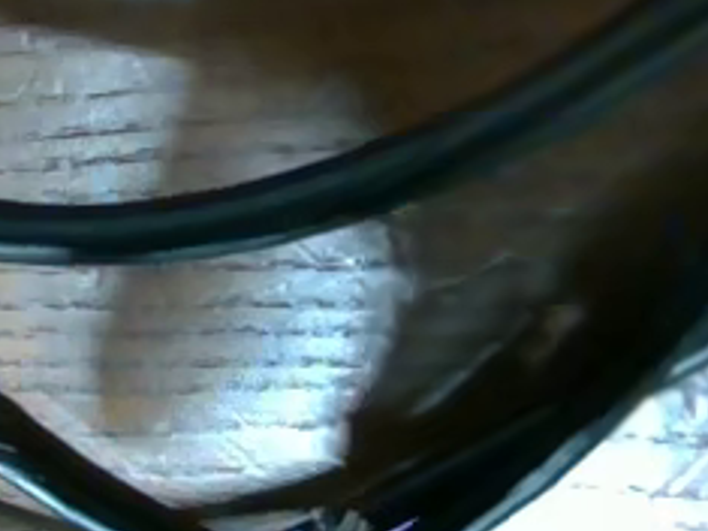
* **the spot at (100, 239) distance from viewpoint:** 8.6 centimetres
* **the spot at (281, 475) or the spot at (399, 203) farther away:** The spot at (281, 475)
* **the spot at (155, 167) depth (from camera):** 8.4 centimetres
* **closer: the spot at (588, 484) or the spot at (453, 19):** The spot at (453, 19)
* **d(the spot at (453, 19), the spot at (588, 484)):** 4.7 centimetres
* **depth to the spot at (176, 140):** 8.2 centimetres
